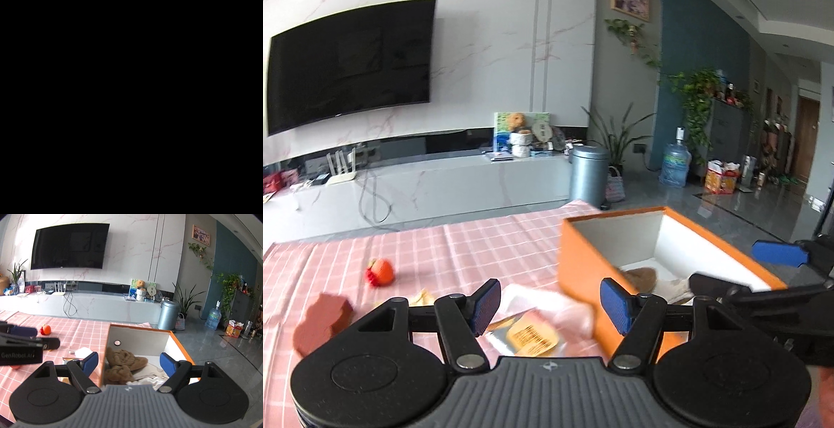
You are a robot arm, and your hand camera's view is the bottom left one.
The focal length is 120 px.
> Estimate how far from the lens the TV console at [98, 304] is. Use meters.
Roughly 1.587 m
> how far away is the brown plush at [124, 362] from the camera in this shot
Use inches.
Roughly 13.1 in
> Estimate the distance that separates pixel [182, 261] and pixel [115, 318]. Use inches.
Roughly 56.2 in
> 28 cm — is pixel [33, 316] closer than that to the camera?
No
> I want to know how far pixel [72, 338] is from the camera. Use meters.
Roughly 0.476 m
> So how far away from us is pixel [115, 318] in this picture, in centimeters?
Roughly 170.1 cm
